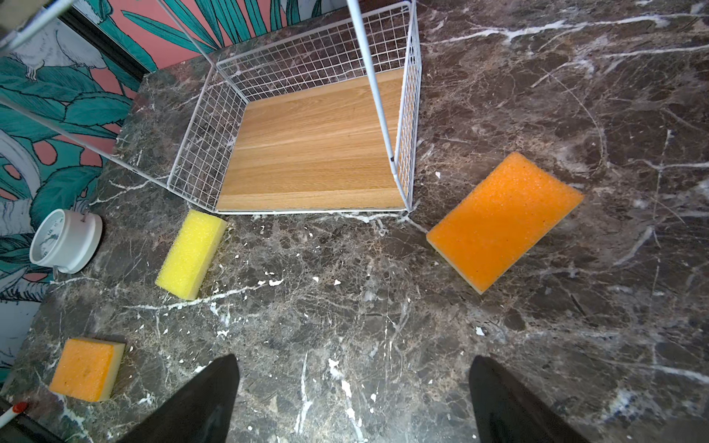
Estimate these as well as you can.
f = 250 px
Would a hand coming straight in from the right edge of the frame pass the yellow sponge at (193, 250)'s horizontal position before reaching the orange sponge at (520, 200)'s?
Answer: no
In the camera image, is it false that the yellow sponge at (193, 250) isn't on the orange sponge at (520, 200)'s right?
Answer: no
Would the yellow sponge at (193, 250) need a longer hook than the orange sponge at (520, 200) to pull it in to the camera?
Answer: yes
